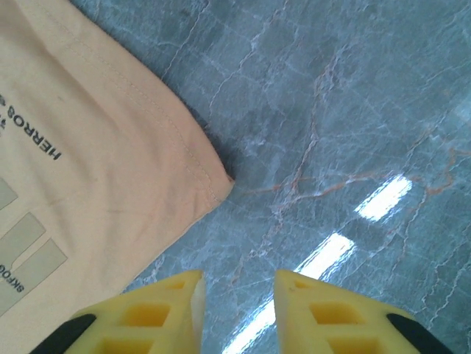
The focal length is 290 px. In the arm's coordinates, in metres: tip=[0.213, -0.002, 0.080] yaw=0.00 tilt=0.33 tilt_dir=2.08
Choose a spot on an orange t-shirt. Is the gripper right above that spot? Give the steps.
Orange t-shirt: at (95, 170)
Going straight down, the gripper lands at: (259, 216)
Offset right in the picture ~ -0.097 m
Offset up in the picture ~ 0.025 m
Picture right, in the arm's axes = (cos(yaw), sin(yaw)) = (cos(0.00), sin(0.00)) = (1.000, 0.000)
Picture up, in the arm's axes = (-sin(yaw), cos(yaw)) = (0.000, 1.000)
Move = offset right * picture right + offset up * picture up = -0.097 * (1.000, 0.000) + 0.025 * (0.000, 1.000) = (-0.097, 0.025) m
Goal = tip + move = (0.213, -0.002) + (-0.097, 0.025) = (0.116, 0.023) m
Distance to move = sqrt((-0.097)**2 + 0.025**2) = 0.100 m
Lined up (within 0.02 m)? 0.100 >= 0.02, so no
